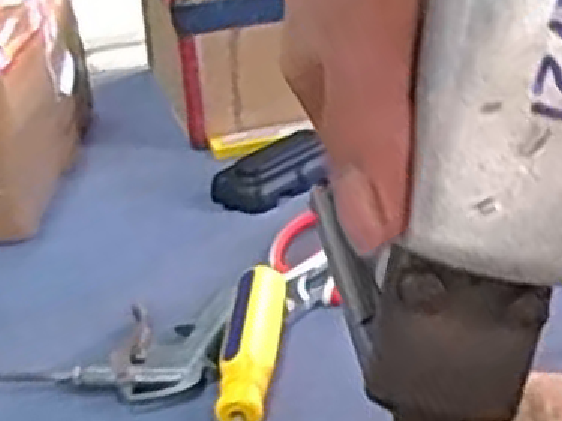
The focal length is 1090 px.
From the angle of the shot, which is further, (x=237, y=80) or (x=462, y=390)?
(x=237, y=80)

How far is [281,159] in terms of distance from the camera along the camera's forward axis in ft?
2.637

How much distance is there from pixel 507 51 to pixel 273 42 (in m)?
0.685

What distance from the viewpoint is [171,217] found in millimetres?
791

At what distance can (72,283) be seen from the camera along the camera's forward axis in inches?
28.37

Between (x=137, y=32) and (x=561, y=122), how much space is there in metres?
1.873

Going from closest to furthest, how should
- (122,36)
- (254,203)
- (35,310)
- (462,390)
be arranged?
(462,390), (35,310), (254,203), (122,36)

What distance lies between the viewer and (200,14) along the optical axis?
0.829 metres

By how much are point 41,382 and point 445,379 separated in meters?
0.437

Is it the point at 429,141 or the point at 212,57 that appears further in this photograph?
the point at 212,57

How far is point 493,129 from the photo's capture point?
7.38 inches

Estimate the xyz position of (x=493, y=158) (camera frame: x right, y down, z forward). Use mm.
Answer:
(37, -9, 189)

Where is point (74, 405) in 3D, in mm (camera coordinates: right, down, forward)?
(-113, 106, 598)

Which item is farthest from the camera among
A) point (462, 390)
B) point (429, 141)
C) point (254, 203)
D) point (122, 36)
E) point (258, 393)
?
point (122, 36)

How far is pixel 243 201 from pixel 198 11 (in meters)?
0.154

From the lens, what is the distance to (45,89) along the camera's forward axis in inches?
31.08

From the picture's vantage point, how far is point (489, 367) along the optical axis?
0.215 meters

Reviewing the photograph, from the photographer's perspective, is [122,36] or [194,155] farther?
[122,36]

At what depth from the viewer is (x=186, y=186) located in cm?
82.8

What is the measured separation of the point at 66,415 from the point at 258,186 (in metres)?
0.254

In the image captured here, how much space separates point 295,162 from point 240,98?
92 millimetres

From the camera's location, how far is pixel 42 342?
660 millimetres

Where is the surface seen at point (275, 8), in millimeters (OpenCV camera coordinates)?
(-5, -156, 835)
